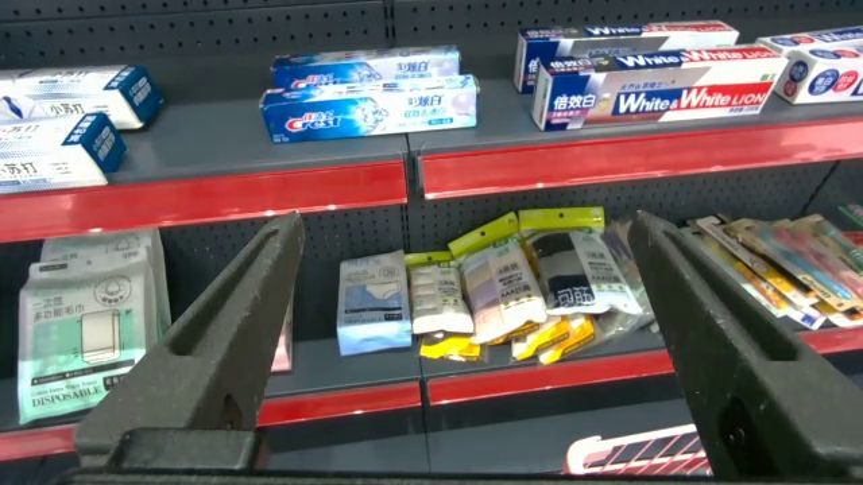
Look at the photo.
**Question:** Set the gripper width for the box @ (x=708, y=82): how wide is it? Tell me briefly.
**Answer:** 63 millimeters or so.

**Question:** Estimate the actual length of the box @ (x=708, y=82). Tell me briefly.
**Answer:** About 241 millimeters.

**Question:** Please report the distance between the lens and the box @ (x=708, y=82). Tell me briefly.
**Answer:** Roughly 415 millimeters from the viewpoint.

